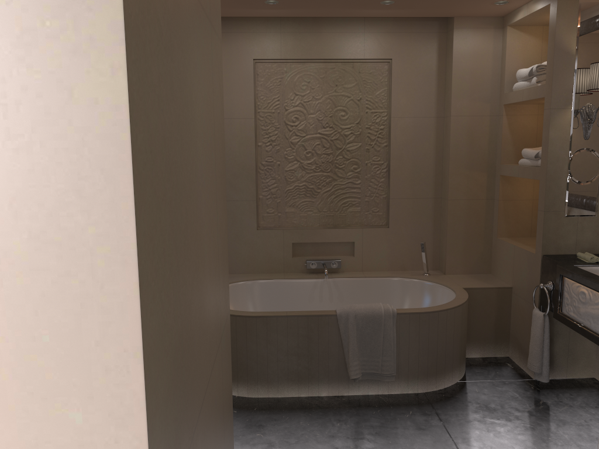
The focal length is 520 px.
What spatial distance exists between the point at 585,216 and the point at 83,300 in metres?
3.51

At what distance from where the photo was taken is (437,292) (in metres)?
3.89

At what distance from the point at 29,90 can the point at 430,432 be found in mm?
2878

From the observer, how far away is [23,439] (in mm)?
472

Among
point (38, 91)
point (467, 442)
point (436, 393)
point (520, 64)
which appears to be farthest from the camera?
point (520, 64)

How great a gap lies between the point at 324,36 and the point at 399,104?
0.78 m

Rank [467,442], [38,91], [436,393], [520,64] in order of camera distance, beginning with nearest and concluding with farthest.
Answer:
[38,91] → [467,442] → [436,393] → [520,64]

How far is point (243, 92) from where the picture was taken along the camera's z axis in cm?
400

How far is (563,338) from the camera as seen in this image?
344 cm

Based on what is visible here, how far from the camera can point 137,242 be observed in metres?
0.45

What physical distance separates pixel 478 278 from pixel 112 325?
3.88 meters

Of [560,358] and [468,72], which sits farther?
[468,72]

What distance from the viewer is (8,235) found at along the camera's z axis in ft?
1.45

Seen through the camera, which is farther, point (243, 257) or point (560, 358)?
point (243, 257)

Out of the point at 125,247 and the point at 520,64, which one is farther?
the point at 520,64

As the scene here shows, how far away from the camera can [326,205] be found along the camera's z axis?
4.18 metres

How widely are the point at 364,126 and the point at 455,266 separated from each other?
4.35 feet

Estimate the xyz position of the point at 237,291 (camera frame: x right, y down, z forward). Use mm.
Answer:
(-478, 514, 3982)

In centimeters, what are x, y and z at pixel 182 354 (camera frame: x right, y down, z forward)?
(-15, 16, 65)

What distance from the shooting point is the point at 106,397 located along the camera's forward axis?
47 centimetres

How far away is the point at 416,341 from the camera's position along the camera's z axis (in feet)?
10.6

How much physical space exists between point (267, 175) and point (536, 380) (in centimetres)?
242

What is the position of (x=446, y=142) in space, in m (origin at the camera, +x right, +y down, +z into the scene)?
(1.15, -0.64, 4.06)
